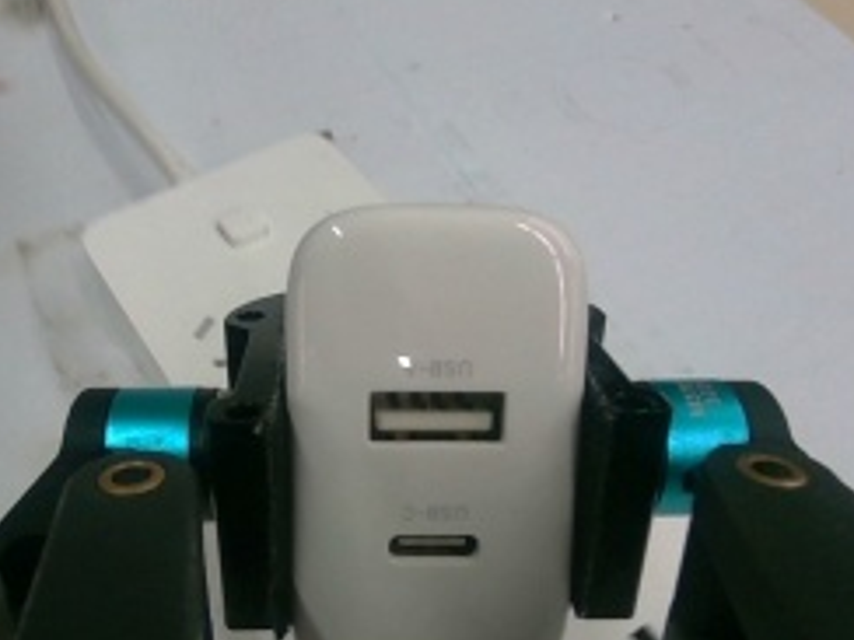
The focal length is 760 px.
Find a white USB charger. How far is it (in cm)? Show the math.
Location: (428, 442)
Edges: (295, 449), (572, 449)
Span in the image = 572 - 295 = 277 px
Actual span ≈ 3.0 cm
Depth = focal length * actual span / span in the image = 760 * 3.0 / 277 = 8.2 cm
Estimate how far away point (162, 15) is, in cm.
33.6
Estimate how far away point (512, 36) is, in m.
0.33
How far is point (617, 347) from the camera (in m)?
0.24
